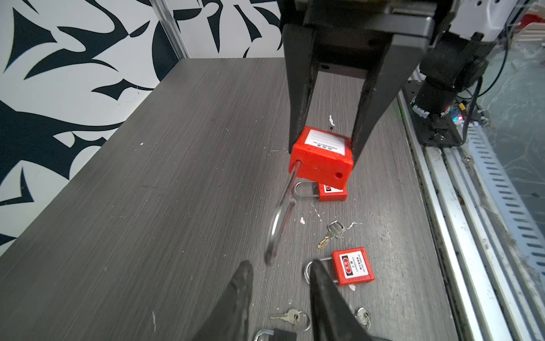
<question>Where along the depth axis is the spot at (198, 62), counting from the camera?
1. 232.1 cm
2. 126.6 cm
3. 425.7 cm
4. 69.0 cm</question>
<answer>4. 69.0 cm</answer>
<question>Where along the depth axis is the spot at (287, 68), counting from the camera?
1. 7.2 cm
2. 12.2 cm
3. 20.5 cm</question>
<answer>2. 12.2 cm</answer>
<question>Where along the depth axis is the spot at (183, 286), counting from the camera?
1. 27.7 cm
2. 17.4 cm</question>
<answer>1. 27.7 cm</answer>
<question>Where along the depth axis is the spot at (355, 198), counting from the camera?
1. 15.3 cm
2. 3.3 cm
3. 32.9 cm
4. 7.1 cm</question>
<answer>3. 32.9 cm</answer>
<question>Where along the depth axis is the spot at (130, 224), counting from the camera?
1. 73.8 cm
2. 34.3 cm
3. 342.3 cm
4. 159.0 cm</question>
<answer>2. 34.3 cm</answer>
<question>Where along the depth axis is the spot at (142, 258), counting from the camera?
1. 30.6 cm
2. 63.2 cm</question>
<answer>1. 30.6 cm</answer>
